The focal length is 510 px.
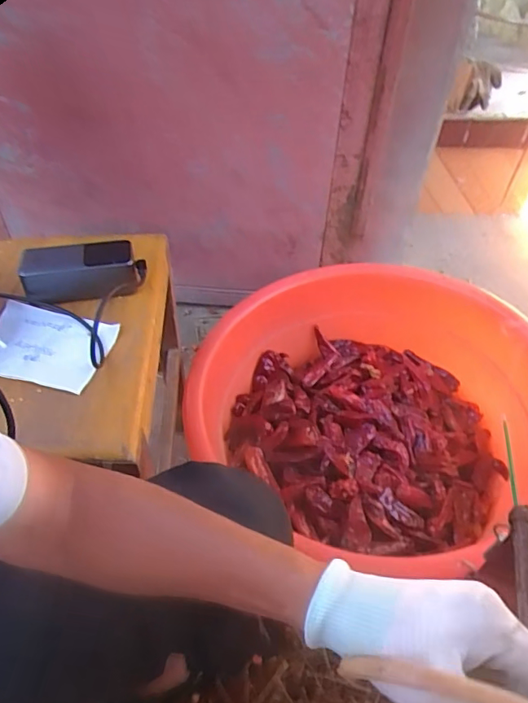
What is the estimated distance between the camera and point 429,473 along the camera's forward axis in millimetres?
795

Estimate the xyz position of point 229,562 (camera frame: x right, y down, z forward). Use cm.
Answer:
(-2.2, 13.5, 32.4)

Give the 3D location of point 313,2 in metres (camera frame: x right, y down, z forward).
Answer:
(0.070, -0.498, 0.722)

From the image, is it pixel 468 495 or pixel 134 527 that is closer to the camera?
pixel 134 527

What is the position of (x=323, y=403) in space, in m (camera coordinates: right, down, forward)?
(0.104, 0.090, 0.881)

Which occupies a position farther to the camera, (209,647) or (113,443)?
(209,647)

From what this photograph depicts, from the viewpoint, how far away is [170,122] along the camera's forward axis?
890 mm

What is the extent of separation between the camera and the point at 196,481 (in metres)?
0.436

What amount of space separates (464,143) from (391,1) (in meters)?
0.602

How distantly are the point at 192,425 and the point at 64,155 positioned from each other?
57.9 cm

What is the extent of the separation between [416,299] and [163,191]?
517 millimetres

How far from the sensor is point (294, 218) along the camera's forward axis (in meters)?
1.015

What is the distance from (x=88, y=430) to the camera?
19.49 inches

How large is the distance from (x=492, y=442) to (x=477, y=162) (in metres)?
0.758

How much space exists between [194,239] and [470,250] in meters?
0.730

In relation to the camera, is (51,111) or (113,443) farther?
(51,111)

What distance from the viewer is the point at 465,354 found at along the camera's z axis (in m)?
0.934

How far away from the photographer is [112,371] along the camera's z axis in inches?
21.22

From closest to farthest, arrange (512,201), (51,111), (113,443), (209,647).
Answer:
(113,443) < (209,647) < (51,111) < (512,201)

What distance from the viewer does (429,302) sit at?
91.9 cm

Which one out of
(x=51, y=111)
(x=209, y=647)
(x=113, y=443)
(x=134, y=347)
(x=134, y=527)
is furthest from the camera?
(x=51, y=111)

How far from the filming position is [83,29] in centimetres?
78.7

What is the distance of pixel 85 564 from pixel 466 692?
252 millimetres
